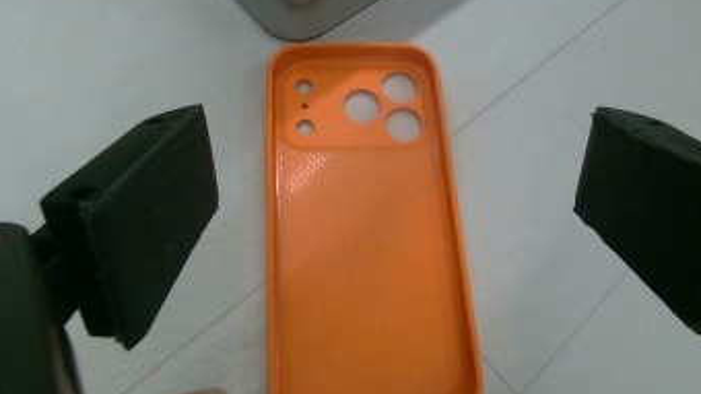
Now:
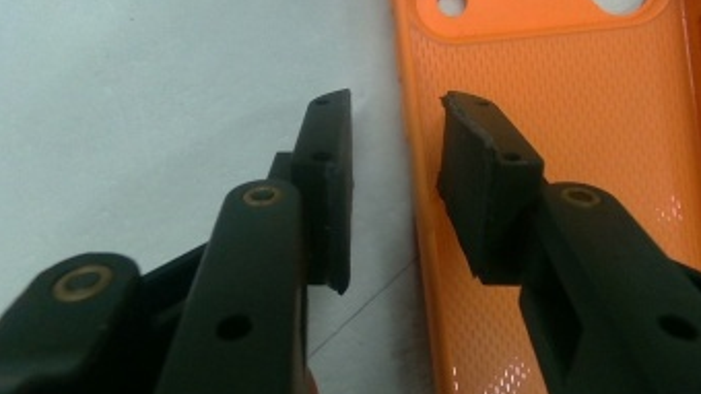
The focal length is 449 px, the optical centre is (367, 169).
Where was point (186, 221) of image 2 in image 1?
hidden
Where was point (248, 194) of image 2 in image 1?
on the gripper
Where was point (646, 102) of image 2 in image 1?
[418, 191]
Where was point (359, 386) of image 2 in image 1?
[216, 368]
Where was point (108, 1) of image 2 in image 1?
[96, 111]
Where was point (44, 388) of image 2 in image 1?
on the gripper
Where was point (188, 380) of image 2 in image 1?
on the gripper
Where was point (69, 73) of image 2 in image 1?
[60, 150]
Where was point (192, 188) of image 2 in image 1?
hidden
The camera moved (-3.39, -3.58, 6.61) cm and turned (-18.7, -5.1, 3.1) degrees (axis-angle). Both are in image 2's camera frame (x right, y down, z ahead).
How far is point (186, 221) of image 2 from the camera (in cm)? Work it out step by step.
Same point in image 1: hidden, so can't triangulate
Estimated depth ≈ 11.2 cm
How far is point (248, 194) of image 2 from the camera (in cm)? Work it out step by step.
Same point in image 1: it moves with the camera, so can't triangulate
Estimated depth ≈ 7.3 cm
